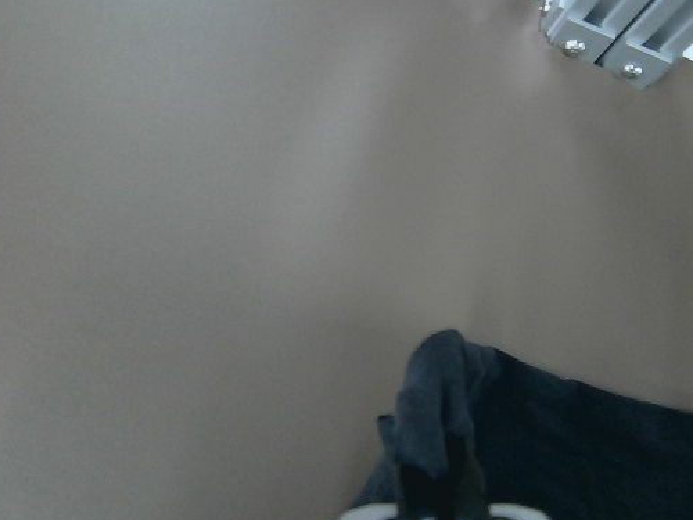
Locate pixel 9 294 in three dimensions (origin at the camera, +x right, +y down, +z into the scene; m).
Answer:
(-0.119, 0.012, 0.235)

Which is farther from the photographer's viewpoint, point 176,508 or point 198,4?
point 198,4

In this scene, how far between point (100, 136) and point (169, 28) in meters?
0.06

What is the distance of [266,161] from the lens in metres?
0.28

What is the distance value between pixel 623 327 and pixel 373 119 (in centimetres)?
14.7

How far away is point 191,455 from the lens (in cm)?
22.5

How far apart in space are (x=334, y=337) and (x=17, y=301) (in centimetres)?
11.4

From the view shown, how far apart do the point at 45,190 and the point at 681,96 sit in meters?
0.32

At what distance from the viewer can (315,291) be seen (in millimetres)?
259

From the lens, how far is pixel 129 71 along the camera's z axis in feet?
0.92

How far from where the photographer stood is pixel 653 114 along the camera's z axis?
1.090 ft

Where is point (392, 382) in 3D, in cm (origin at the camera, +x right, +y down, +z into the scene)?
(1.8, 4.7, 25.1)

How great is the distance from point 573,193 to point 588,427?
113 millimetres

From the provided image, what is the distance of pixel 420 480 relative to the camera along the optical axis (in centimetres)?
13.1

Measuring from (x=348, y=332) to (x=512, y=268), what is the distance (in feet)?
0.27

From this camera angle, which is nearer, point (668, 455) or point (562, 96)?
point (668, 455)

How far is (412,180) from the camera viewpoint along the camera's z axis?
29.0 centimetres

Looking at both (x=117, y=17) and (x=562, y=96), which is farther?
(x=562, y=96)

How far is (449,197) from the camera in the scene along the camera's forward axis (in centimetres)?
29.0

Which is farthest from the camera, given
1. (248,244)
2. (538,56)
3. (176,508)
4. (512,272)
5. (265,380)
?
(538,56)

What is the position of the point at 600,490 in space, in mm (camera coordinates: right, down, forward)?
(96, 87, 241)

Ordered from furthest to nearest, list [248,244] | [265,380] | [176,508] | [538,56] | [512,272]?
[538,56]
[512,272]
[248,244]
[265,380]
[176,508]

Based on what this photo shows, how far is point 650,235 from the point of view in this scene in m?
0.31
